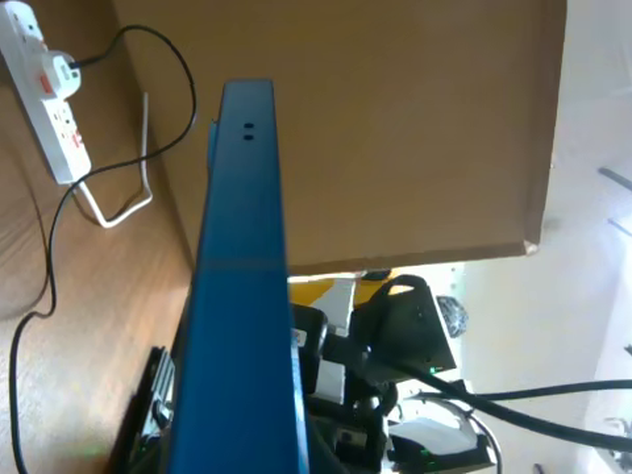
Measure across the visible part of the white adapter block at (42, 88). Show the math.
Actual span ≈ 6.8 cm
Endpoints: (21, 97), (77, 74)
Span in the image = √((77 - 21)² + (97 - 74)²) = 61 px
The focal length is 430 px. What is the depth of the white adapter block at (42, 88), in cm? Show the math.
Depth = focal length · actual span / span in the image = 430 · 6.8 / 61 = 47.9 cm
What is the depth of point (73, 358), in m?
0.516
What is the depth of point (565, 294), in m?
2.830
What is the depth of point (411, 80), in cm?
81.9
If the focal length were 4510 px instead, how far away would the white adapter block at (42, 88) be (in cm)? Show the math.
Depth = focal length · actual span / span in the image = 4510 · 6.8 / 61 = 502.8 cm
